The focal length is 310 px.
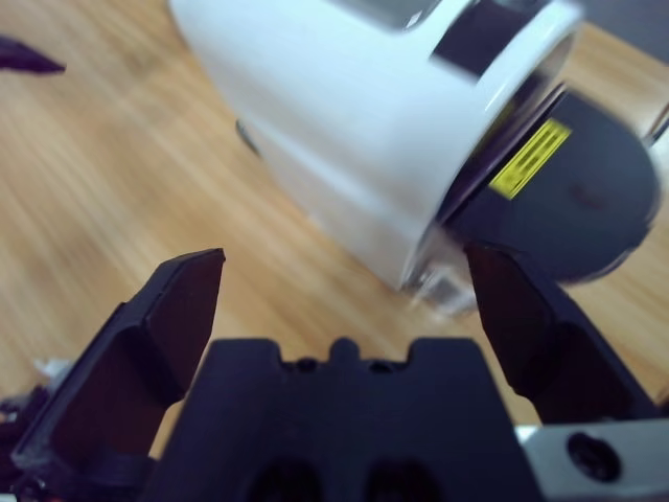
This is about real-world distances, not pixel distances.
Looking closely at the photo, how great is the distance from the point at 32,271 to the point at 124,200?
13.1cm

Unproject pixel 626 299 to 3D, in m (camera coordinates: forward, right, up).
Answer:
(0.280, 0.260, -0.031)

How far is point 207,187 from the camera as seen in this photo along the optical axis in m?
0.357

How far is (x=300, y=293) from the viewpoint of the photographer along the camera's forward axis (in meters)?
0.312

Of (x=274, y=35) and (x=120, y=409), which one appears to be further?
(x=274, y=35)

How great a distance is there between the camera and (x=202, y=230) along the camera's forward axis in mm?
342

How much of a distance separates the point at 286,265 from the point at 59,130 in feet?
1.240

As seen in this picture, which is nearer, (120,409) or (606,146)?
(120,409)

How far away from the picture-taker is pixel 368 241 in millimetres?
229

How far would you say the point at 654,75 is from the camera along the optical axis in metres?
0.345

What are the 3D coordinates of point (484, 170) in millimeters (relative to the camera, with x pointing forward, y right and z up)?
(145, 66, 44)

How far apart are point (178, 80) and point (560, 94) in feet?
1.462

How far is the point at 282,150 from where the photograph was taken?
0.699 ft

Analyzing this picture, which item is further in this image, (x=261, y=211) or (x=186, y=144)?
(x=186, y=144)

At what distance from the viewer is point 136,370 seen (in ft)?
0.242

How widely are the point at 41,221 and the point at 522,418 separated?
0.552 m

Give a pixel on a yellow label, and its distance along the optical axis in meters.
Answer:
(532, 157), 0.145 meters

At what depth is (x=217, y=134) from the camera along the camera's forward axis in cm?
37.8
